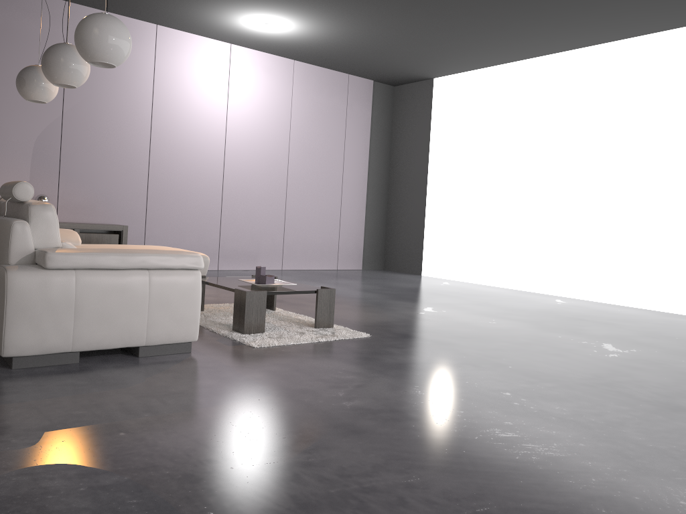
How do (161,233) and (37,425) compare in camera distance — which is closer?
(37,425)

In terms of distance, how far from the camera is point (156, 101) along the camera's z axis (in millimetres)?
7241

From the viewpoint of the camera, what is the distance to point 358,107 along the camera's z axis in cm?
920

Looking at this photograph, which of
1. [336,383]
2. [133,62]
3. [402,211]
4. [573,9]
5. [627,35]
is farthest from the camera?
[402,211]

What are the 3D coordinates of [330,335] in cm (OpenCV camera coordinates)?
(-8, 70, 383)

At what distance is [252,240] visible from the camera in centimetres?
815

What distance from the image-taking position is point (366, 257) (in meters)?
9.48

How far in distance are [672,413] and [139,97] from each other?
641 centimetres

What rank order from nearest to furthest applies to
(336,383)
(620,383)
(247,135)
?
(336,383), (620,383), (247,135)

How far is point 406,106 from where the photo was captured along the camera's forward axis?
9.44 meters

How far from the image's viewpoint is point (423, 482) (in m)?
1.74

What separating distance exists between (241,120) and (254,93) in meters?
0.44

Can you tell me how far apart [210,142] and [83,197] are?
68.0 inches

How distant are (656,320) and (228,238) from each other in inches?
201

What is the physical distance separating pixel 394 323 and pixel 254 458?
2.75m

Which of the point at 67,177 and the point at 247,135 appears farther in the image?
the point at 247,135

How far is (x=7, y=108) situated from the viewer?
20.5 ft

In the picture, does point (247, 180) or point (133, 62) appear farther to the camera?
point (247, 180)

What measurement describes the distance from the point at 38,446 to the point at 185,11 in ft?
19.1

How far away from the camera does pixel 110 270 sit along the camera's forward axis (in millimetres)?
2895

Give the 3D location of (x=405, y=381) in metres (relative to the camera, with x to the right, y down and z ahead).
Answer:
(0.30, 0.74, 2.84)

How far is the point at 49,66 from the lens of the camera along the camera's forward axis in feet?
12.9

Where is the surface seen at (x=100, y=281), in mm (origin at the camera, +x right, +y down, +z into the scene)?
(-1160, 257, 2835)
